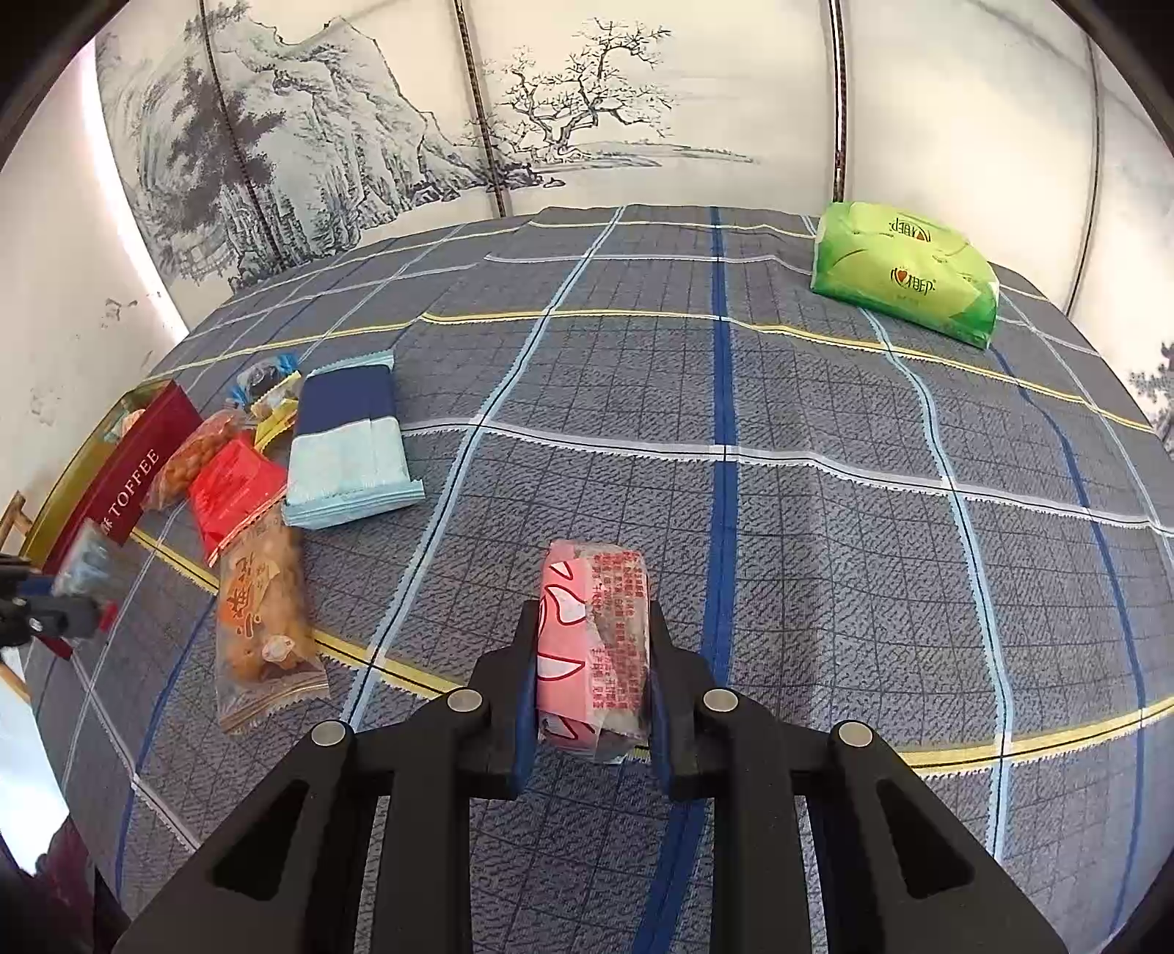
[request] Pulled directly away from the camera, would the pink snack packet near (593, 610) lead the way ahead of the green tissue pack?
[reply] no
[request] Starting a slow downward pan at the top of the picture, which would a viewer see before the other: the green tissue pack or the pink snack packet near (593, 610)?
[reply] the green tissue pack
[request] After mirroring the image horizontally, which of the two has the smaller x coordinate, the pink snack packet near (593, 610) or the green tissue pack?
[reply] the green tissue pack
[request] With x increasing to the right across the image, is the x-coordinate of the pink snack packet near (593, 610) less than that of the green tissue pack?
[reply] yes
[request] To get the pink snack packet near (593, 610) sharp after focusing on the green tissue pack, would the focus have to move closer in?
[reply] yes
